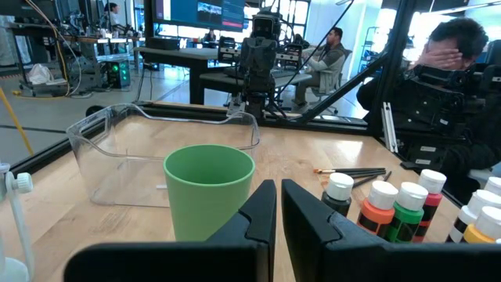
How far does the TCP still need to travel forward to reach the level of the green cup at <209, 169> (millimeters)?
153

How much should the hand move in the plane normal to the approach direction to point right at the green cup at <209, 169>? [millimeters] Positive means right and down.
[-58, 65]

